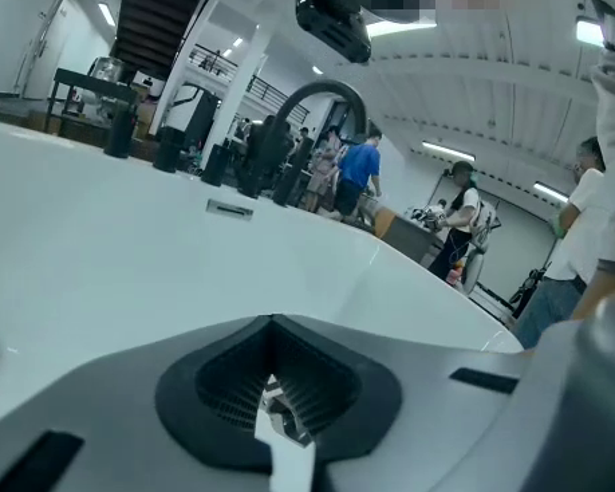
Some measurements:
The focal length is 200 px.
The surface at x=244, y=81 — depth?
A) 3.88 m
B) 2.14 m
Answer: B) 2.14 m
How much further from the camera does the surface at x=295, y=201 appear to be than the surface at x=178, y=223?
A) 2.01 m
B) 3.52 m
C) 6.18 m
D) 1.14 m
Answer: B) 3.52 m
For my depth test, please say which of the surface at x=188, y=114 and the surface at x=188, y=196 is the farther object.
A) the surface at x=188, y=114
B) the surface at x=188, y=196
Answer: A) the surface at x=188, y=114
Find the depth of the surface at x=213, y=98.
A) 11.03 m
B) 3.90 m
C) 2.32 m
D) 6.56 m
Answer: C) 2.32 m
